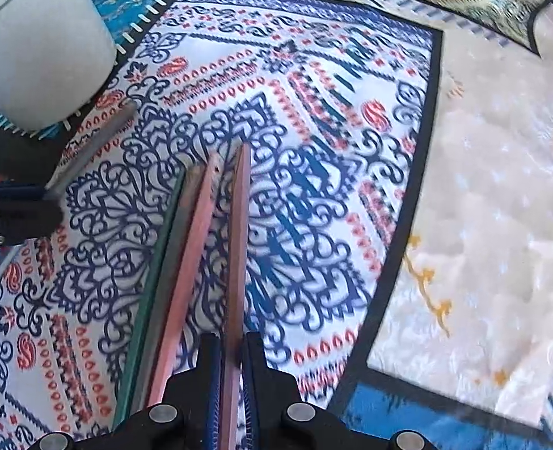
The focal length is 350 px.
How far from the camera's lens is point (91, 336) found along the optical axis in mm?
129

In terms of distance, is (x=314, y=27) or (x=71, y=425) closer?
(x=71, y=425)

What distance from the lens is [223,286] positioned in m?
0.13

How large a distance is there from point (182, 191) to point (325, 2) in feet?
0.51

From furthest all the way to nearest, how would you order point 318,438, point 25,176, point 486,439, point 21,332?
point 25,176
point 21,332
point 486,439
point 318,438

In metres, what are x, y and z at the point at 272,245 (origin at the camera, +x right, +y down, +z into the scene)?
(-0.002, 0.008, 0.138)

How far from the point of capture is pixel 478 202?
0.458 ft

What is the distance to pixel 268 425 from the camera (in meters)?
0.07

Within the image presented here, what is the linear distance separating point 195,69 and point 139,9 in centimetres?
9.0

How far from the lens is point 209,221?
5.54 inches

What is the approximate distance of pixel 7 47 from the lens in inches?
4.37

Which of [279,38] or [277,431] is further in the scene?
[279,38]

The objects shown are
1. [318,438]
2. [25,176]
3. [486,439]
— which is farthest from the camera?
[25,176]

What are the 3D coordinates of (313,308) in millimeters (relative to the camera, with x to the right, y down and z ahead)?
(14, 31, 129)

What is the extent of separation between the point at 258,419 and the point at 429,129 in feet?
0.47

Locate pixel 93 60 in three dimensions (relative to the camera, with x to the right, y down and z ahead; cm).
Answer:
(-9.7, -9.5, 16.0)

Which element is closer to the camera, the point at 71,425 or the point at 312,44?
the point at 71,425

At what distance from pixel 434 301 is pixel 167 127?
0.14 m

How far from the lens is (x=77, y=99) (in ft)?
0.54

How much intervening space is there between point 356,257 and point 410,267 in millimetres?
23

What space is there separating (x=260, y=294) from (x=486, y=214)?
107 millimetres

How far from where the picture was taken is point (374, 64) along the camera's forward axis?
0.553 feet

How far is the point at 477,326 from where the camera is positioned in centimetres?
12.2
